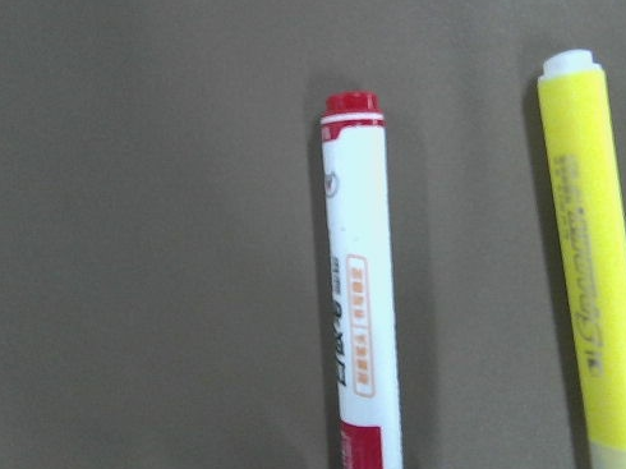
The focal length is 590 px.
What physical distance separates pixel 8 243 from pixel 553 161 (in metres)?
0.142

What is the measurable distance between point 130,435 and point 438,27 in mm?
134

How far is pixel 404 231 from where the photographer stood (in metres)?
0.156

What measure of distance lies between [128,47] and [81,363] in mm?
83

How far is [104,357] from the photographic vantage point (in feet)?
0.520

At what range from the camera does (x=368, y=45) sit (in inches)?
6.02

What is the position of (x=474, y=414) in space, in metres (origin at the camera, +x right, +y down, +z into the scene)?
(0.043, 0.048, 0.159)

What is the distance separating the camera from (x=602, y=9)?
152mm

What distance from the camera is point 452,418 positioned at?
15.9 cm

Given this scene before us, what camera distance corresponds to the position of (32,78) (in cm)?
15.4

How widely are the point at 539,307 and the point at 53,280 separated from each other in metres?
0.128

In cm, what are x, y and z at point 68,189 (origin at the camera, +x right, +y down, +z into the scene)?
(-6.4, -1.2, 15.6)

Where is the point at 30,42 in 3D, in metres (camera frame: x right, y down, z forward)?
(-0.073, -0.050, 0.153)

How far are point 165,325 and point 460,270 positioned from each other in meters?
0.079

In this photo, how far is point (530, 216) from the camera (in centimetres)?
15.5

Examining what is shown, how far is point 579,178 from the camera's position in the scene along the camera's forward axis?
0.144 metres

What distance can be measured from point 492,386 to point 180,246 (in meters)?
0.090

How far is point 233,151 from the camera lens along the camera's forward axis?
15.5 cm
